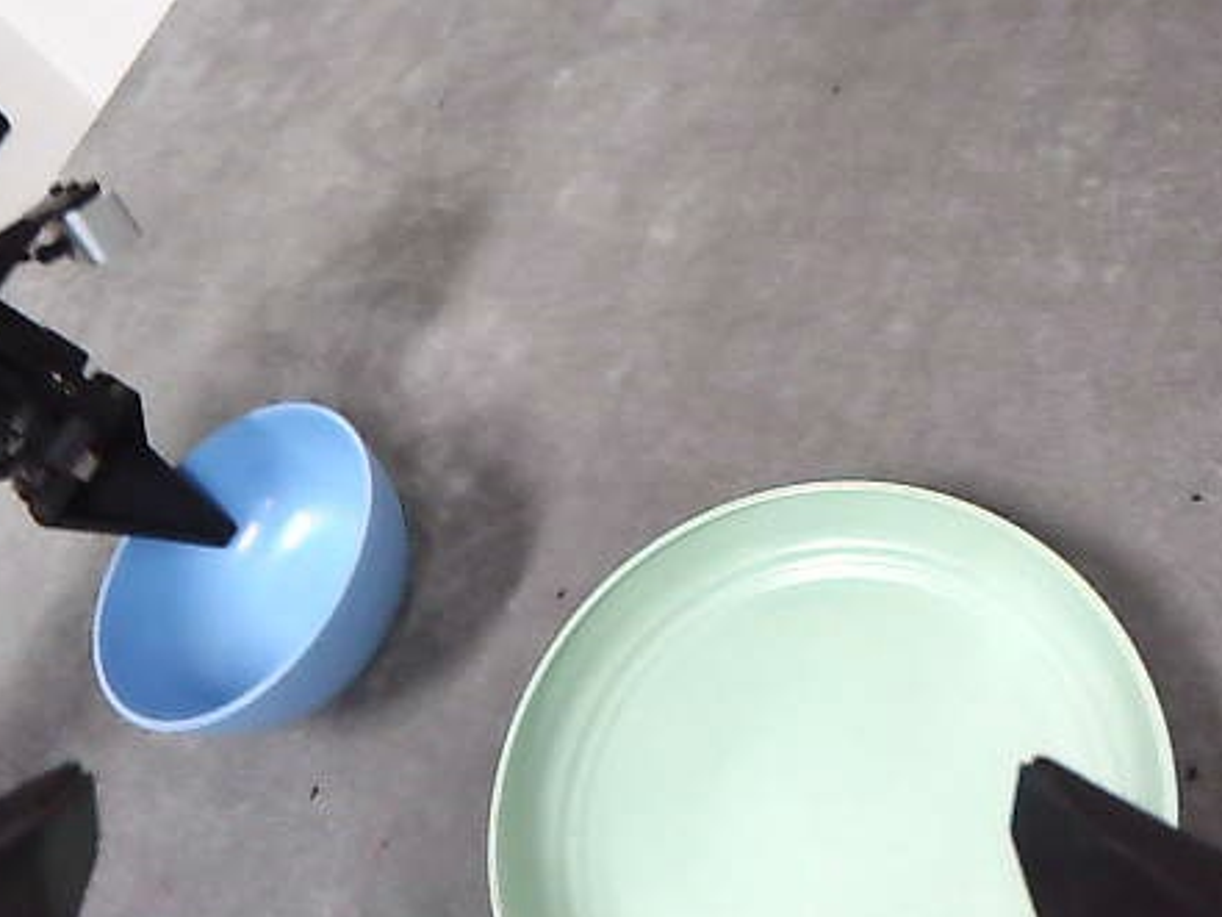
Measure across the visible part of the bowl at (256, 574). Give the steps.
Real size ≈ 12.8 cm
Edge pixels: (153, 730), (362, 440)
Apparent size = √((362 − 153)² + (730 − 440)²) = 357 px
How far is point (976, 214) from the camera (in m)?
0.45
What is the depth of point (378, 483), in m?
0.46
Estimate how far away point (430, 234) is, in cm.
61.0
